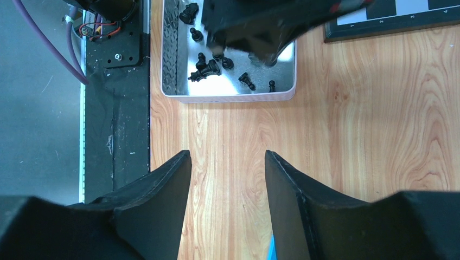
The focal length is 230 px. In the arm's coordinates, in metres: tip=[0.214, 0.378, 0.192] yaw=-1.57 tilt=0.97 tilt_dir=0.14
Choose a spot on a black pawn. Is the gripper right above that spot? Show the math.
Black pawn: at (197, 35)
Spot straight below the gripper: (250, 150)
Error right in the image ≈ -0.075 m
Error up in the image ≈ 0.169 m
Image right, in the arm's axes = (cos(yaw), sin(yaw)) = (cos(-1.57), sin(-1.57)) = (0.001, -1.000)
Image up, in the arm's axes = (-sin(yaw), cos(yaw)) = (1.000, 0.001)
Move = error right × image right + error up × image up = -0.075 × (0.001, -1.000) + 0.169 × (1.000, 0.001) = (0.169, 0.075) m
New position = tip + move = (0.214, 0.378) + (0.169, 0.075) = (0.383, 0.453) m
Distance to move = √(0.169² + 0.075²) = 0.185 m
Lined up (within 0.02 m)? 0.185 ≥ 0.02, so no
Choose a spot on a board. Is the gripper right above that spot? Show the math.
Board: at (391, 16)
Spot straight below the gripper: (250, 150)
Error right in the image ≈ 0.172 m
Error up in the image ≈ 0.159 m
Image right, in the arm's axes = (cos(yaw), sin(yaw)) = (cos(-1.57), sin(-1.57)) = (0.001, -1.000)
Image up, in the arm's axes = (-sin(yaw), cos(yaw)) = (1.000, 0.001)
Move = error right × image right + error up × image up = 0.172 × (0.001, -1.000) + 0.159 × (1.000, 0.001) = (0.159, -0.172) m
New position = tip + move = (0.214, 0.378) + (0.159, -0.172) = (0.373, 0.206) m
Distance to move = √(0.159² + (-0.172)²) = 0.234 m
Lined up (within 0.02 m)? 0.234 ≥ 0.02, so no
